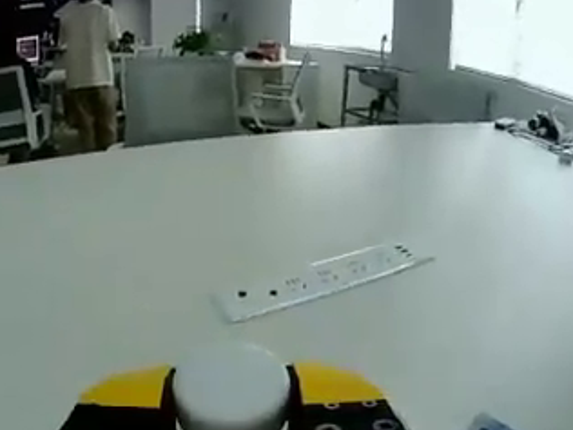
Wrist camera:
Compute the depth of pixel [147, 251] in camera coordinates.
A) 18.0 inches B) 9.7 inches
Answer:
A
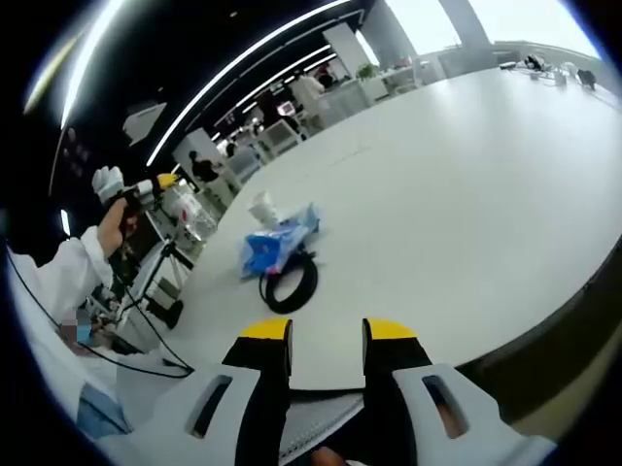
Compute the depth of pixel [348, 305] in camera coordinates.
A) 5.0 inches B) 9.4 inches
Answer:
B
